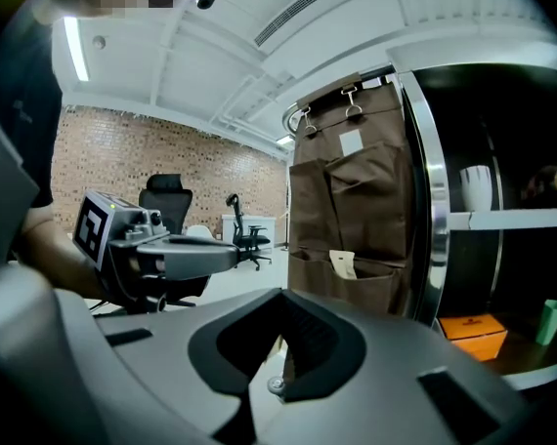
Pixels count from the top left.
1. Relative to the camera, is pixel [389, 125] nearer than pixel [189, 222]?
yep
2. Is the distance from the camera to pixel [247, 85] smaller than the distance from the camera to pixel [194, 233]?
yep
3. Is the distance from the camera to pixel [257, 78] greater than the distance to pixel [267, 172]?
nope
